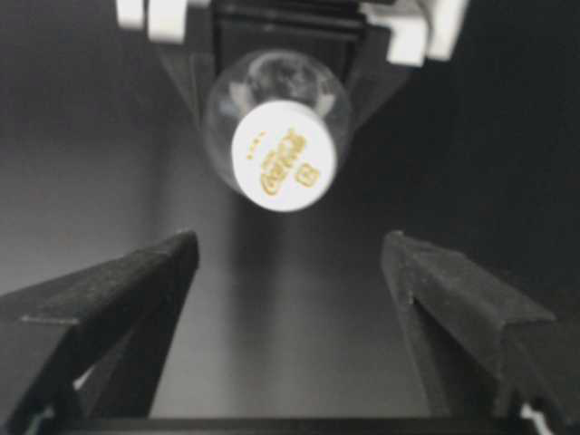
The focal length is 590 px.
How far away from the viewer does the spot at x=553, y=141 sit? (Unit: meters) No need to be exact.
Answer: 0.38
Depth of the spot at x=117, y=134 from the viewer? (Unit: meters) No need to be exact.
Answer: 0.37
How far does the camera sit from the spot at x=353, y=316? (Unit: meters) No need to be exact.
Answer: 0.41
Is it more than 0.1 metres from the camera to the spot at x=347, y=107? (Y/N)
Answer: Y
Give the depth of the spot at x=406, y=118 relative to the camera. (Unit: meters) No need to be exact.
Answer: 0.37
